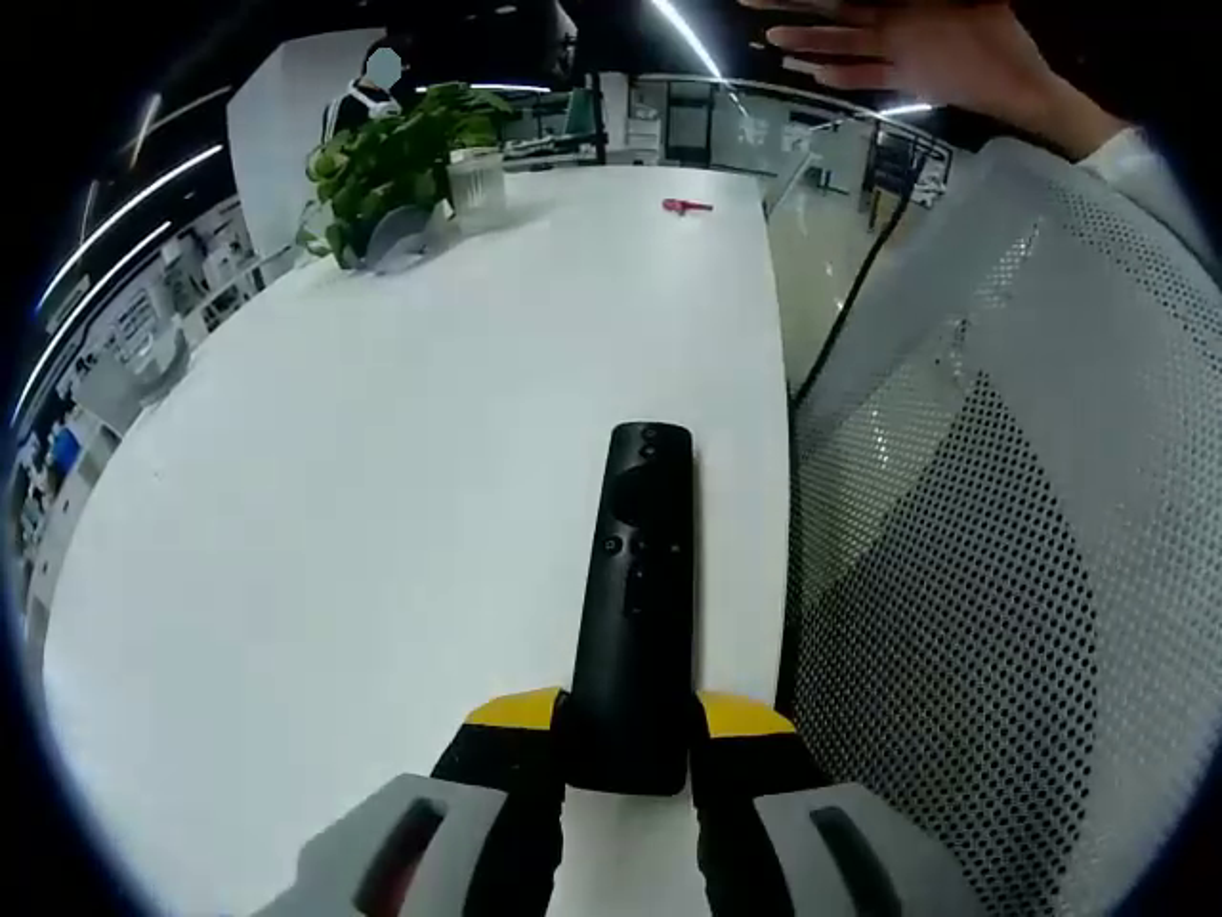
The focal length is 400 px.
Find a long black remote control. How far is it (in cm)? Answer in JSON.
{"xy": [625, 711], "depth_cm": 10.2}
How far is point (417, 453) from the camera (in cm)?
19.5
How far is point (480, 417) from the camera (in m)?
0.211
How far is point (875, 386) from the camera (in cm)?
17.5
